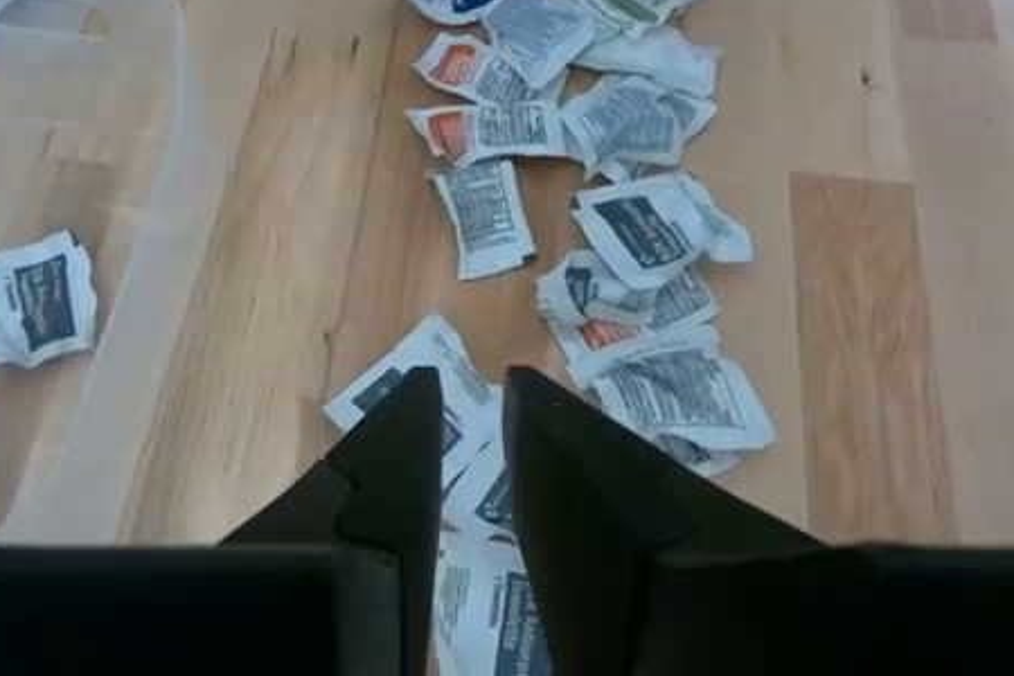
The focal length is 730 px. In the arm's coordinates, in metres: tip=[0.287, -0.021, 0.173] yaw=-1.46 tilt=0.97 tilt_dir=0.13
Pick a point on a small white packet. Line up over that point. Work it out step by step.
Small white packet: pixel (21, 294)
Where the gripper would land: (457, 603)
Error right in the image ≈ -0.158 m
Error up in the image ≈ 0.104 m
Image right, in the arm's axes = (cos(yaw), sin(yaw)) = (cos(-1.46), sin(-1.46)) = (0.111, -0.994)
Image up, in the arm's axes = (-sin(yaw), cos(yaw)) = (0.994, 0.111)
Move = error right × image right + error up × image up = -0.158 × (0.111, -0.994) + 0.104 × (0.994, 0.111) = (0.086, 0.169) m
Target = tip + move = (0.287, -0.021) + (0.086, 0.169) = (0.373, 0.148) m
Distance to move = √(0.086² + 0.169²) = 0.190 m
Lined up before moving (within 0.02 m)? 0.190 ≥ 0.02, so no
